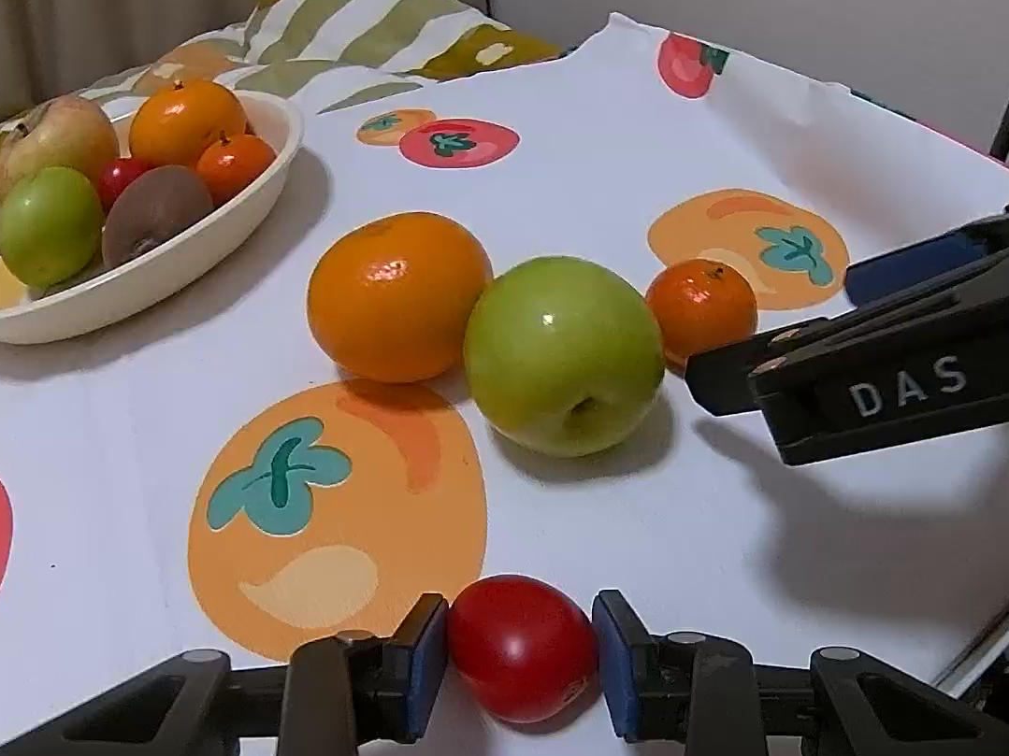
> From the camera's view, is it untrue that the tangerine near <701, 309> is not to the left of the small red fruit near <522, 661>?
no
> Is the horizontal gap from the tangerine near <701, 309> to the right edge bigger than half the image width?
no
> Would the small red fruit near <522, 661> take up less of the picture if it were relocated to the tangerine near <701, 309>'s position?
yes
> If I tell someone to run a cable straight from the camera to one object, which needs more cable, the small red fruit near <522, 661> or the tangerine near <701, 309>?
the tangerine
